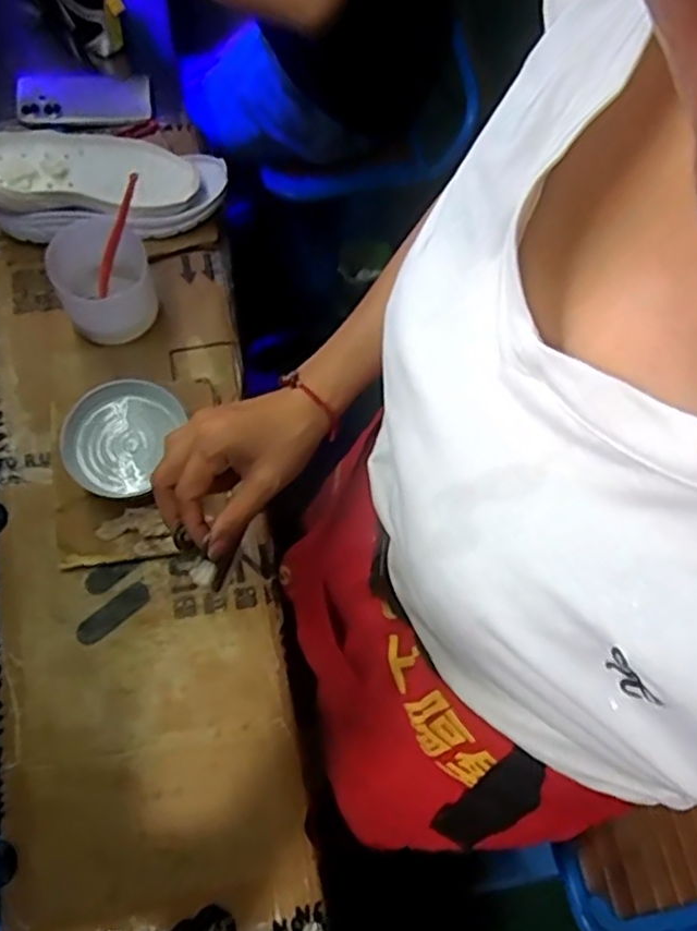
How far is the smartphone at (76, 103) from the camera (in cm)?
83.5
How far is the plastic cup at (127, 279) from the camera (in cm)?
71.1
